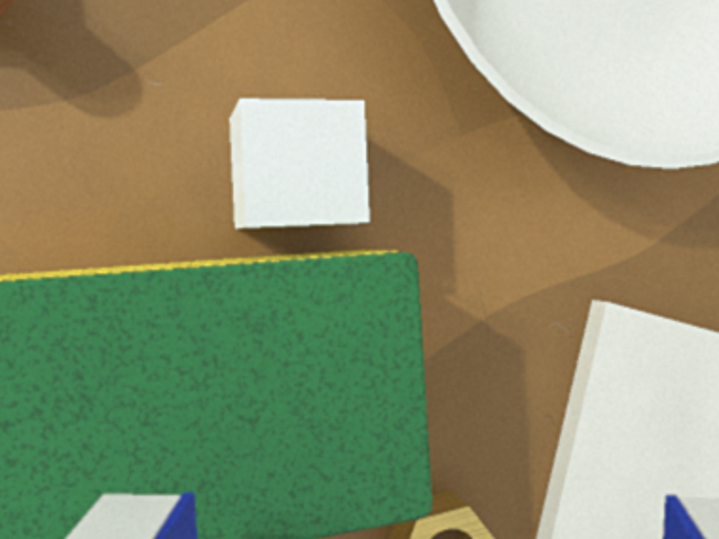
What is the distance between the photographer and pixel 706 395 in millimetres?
223

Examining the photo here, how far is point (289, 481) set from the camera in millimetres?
161

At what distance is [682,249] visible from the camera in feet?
0.75

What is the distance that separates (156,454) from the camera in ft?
0.50

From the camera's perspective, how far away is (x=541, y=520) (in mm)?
219

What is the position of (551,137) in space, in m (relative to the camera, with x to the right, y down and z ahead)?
(0.057, -0.039, 0.215)

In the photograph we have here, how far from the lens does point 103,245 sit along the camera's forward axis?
187mm

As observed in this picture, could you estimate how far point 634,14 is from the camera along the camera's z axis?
216 mm

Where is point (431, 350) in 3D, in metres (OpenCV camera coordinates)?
(0.021, 0.023, 0.209)

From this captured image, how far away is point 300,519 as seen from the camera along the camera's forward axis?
162mm
